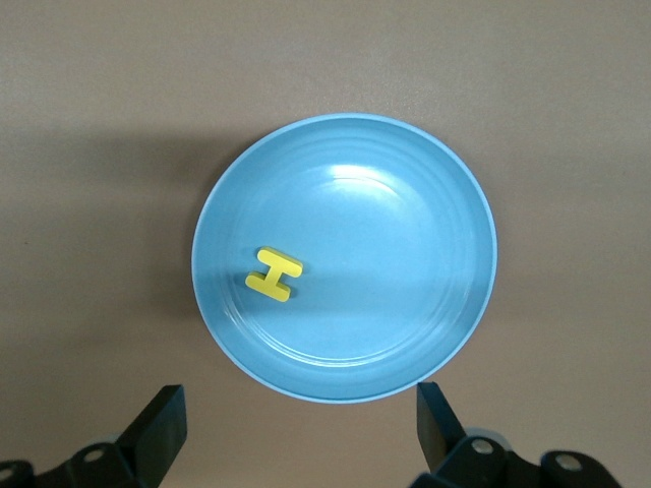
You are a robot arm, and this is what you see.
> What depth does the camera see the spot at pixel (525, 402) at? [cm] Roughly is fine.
32
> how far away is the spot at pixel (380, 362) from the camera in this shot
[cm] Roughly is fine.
29
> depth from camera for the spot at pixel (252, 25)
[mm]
234
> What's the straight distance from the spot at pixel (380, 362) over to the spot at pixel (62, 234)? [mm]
235
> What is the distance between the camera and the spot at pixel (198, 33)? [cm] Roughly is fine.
23
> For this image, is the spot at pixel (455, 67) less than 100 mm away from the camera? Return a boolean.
false
